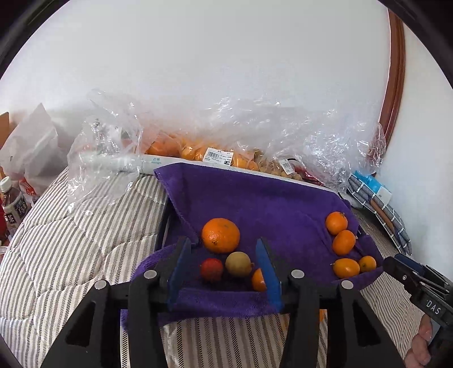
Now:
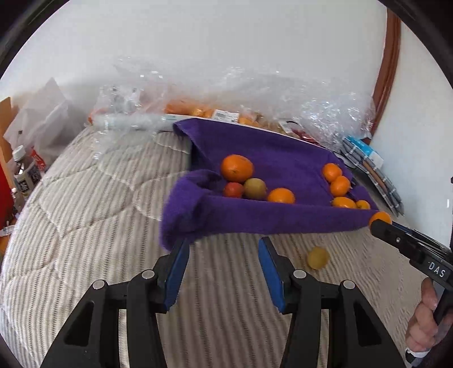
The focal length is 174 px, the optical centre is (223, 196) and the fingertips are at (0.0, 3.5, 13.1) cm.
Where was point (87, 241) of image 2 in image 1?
[59, 306]
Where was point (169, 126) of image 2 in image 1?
[152, 171]
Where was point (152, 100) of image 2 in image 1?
[133, 140]
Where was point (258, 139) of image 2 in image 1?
[252, 187]
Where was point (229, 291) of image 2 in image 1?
out of view
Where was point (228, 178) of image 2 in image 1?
[209, 248]
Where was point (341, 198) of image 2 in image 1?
[344, 261]
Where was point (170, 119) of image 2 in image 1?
[154, 162]
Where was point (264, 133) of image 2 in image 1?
[259, 179]
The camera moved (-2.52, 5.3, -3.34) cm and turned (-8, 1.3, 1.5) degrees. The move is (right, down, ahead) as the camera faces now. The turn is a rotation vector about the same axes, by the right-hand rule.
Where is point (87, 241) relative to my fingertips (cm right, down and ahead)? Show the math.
Same point in image 1: (59, 306)
Lens distortion: too large to triangulate
Estimated depth ≈ 12.3 cm
Right of the camera ≈ -12.8 cm
Down from the camera ≈ 4.2 cm
From the fingertips = (right, down, depth) − fingertips = (-12.8, 4.2, 12.3) − (0.0, 3.5, 13.1) = (-12.8, 0.7, -0.8) cm
Is that point where the fingertips would close? no
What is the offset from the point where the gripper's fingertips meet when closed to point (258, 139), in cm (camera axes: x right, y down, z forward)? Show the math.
Same point in image 1: (252, 187)
Lens distortion: too large to triangulate
Estimated depth ≈ 32.1 cm
Right of the camera ≈ 6.6 cm
Down from the camera ≈ -11.1 cm
From the fingertips = (right, down, depth) − fingertips = (6.6, -11.1, 32.1) − (0.0, 3.5, 13.1) = (6.6, -14.6, 19.0) cm
Is that point where the fingertips would close? no
